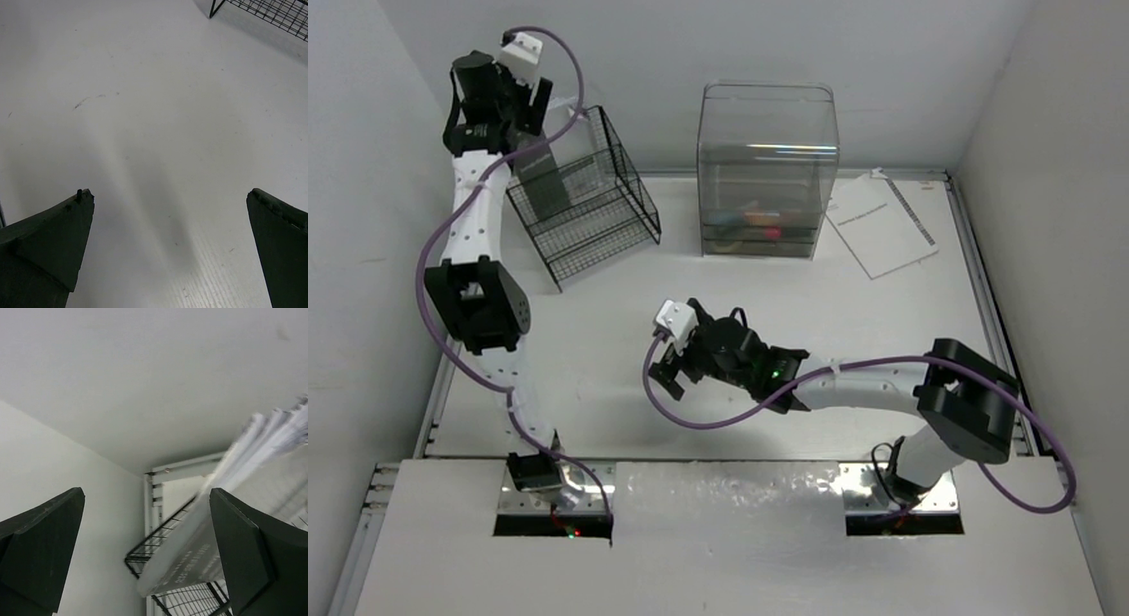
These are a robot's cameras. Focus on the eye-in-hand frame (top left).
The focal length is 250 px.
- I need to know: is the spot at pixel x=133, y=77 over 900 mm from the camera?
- No.
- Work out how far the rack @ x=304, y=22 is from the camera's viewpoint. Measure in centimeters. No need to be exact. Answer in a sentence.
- The distance from the camera to the rack @ x=304, y=22 is 40 cm.
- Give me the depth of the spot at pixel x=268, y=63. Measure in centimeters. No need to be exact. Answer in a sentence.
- Measured from the camera, the spot at pixel x=268, y=63 is 37 cm away.
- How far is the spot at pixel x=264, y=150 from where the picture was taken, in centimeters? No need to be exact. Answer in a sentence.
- The spot at pixel x=264, y=150 appears at a camera distance of 32 cm.
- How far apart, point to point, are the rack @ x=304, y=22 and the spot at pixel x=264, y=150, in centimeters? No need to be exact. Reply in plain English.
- Straight-line distance, the rack @ x=304, y=22 to the spot at pixel x=264, y=150: 25 cm.
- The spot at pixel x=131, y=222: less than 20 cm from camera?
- No.
